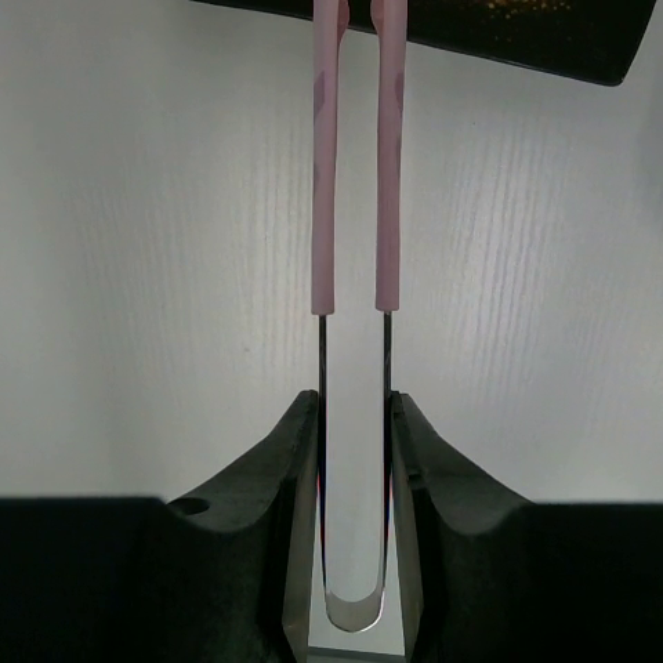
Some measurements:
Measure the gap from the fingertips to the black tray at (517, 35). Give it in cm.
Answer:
14.9 centimetres.
